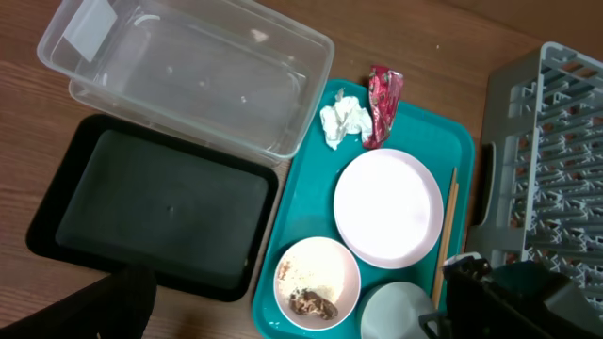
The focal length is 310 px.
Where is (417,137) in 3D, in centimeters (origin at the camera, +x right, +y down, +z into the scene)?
(20.0, -5.6, 53.1)

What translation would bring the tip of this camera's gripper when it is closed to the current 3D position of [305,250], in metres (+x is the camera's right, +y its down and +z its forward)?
(0.005, 0.082, 0.345)

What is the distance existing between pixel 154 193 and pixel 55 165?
0.436 ft

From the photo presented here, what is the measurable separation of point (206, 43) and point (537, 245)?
652 mm

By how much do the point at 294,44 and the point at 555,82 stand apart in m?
0.487

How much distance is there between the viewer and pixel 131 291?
0.082 metres

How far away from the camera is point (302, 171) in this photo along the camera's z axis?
47.8cm

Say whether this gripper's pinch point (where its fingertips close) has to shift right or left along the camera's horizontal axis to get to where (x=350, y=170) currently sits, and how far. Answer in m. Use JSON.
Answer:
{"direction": "right", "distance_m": 0.076}

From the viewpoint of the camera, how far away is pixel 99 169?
417 millimetres

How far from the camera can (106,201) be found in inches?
16.23

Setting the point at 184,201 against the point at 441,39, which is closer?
the point at 184,201

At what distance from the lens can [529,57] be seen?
51.2cm

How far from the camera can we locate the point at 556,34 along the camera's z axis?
2.013 feet

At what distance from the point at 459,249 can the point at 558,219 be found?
206 mm

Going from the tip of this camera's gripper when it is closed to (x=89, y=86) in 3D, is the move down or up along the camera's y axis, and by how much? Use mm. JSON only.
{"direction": "up", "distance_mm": 133}

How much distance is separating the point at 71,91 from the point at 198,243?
0.272 m

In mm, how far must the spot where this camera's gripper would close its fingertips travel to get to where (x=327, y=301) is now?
353

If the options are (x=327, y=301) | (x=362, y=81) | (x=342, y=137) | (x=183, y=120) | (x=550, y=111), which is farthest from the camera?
(x=550, y=111)

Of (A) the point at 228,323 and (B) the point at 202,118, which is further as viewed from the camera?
(B) the point at 202,118

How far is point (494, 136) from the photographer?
537mm

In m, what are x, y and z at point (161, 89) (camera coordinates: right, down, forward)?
(-0.209, -0.119, 0.452)

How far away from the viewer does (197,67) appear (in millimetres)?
468

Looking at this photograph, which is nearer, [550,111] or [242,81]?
[242,81]

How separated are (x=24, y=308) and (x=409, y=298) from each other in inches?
20.17

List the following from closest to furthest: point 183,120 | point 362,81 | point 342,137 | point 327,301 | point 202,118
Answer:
point 183,120, point 327,301, point 202,118, point 342,137, point 362,81

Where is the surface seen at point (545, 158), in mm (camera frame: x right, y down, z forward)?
(448, -22, 557)

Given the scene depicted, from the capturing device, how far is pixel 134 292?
0.275 feet
